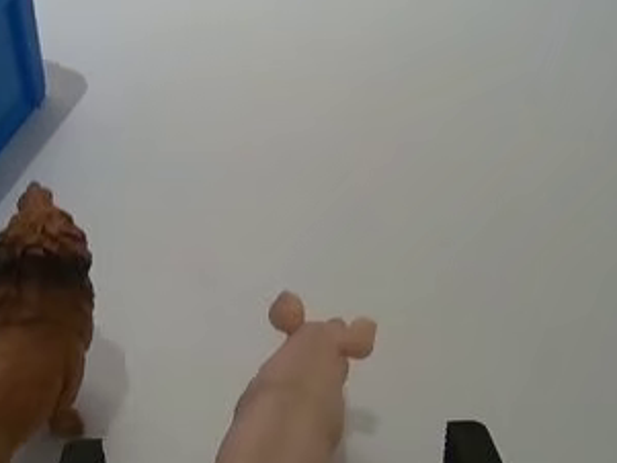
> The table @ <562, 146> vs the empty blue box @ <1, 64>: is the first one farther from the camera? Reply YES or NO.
YES
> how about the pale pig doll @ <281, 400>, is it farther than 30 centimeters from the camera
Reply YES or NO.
NO
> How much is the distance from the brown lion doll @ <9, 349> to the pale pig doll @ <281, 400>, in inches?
2.8
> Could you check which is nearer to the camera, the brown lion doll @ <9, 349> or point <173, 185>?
brown lion doll @ <9, 349>
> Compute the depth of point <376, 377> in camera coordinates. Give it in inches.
10.4
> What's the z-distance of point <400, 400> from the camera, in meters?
0.261
